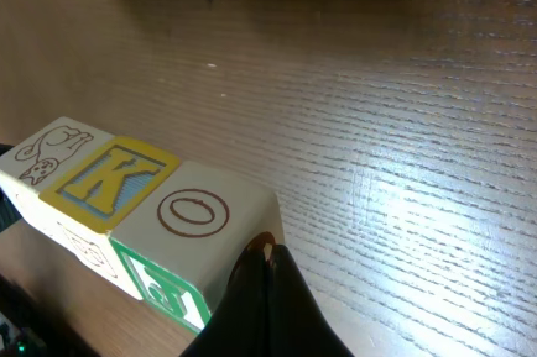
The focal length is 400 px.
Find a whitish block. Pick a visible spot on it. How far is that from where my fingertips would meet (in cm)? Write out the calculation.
Where the fingertips would meet: pixel (256, 280), depth ≈ 9.5 cm
Whitish block: pixel (182, 237), depth ≈ 9.2 cm
Forward = object depth − fingertip depth = 9.2 − 9.5 = -0.3 cm
Right of the fingertips ≈ -1.7 cm
Down from the fingertips ≈ -1.1 cm
Total distance = √(forward² + right² + down²) = √((-0.3)² + (-1.7)² + (-1.1)²) = 2.0 cm
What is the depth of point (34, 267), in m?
0.451
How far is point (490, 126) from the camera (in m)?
0.149
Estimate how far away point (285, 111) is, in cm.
20.1
